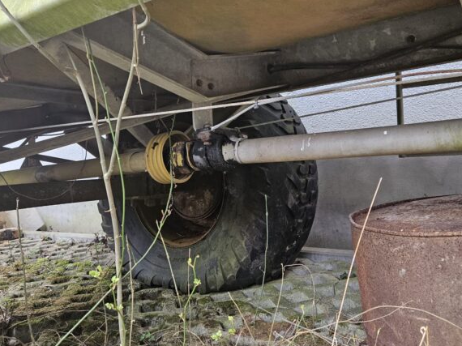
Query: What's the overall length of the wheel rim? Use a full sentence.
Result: In real life, the wheel rim is about 0.44 m long.
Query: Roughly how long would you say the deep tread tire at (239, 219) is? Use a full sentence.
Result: The actual length of the deep tread tire at (239, 219) is close to 0.92 m.
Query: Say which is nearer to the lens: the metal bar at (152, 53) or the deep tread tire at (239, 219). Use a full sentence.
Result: Looking at the metal bar at (152, 53) and the deep tread tire at (239, 219), the camera sits closer to the metal bar.
